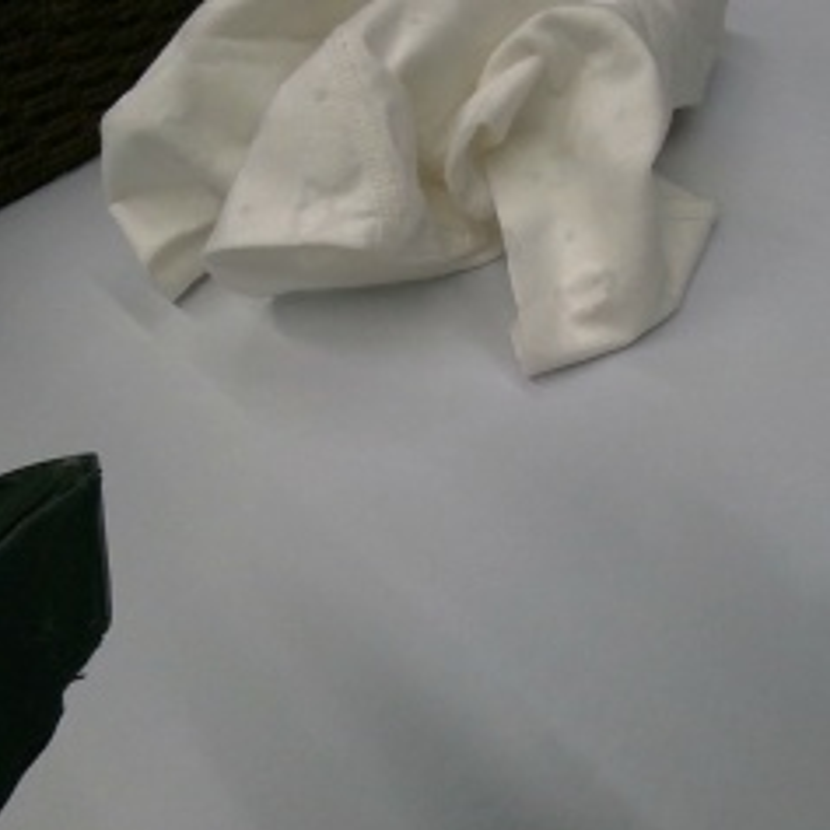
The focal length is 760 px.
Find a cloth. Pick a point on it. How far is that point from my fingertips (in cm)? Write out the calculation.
Where the fingertips would meet: at (461, 464), depth ≈ 11.2 cm
Cloth: at (432, 159), depth ≈ 23.2 cm
Ahead = object depth - fingertip depth = 23.2 - 11.2 = 12.0 cm
Right of the fingertips ≈ 0.1 cm
Down from the fingertips ≈ -8.6 cm
Distance = √(ahead² + right² + down²) = √(12.0² + 0.1² + (-8.6)²) = 14.8 cm
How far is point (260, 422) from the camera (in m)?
0.227
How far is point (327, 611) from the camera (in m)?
0.181
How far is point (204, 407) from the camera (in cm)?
23.5
